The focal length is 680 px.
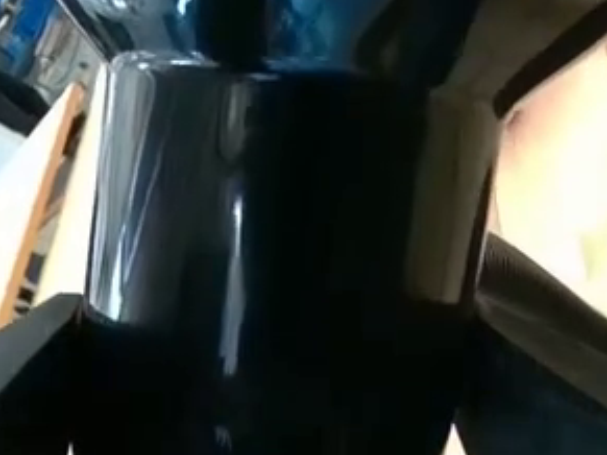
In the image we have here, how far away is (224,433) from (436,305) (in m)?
0.030

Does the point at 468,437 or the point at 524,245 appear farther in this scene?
the point at 524,245

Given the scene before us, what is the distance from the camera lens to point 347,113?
7.3 cm

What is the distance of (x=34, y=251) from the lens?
1.386 m

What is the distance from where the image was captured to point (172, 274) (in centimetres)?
7.9

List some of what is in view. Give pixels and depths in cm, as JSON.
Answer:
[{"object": "glossy black barrel", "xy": [259, 243], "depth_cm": 7.6}]

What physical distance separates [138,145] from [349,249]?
0.028m

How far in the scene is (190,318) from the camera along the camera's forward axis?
0.080 meters

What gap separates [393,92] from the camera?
73 mm

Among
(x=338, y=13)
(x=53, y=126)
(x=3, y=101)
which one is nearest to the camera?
(x=338, y=13)

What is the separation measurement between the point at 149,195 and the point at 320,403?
32 mm

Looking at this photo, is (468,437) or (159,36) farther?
(468,437)

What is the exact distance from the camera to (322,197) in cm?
7.5

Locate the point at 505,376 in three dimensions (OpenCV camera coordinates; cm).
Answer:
(2.5, 1.8, 8.9)

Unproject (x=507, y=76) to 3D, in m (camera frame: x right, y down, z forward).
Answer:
(0.022, -0.016, 0.076)

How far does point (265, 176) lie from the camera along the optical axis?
0.244 ft

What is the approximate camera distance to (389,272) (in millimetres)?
79
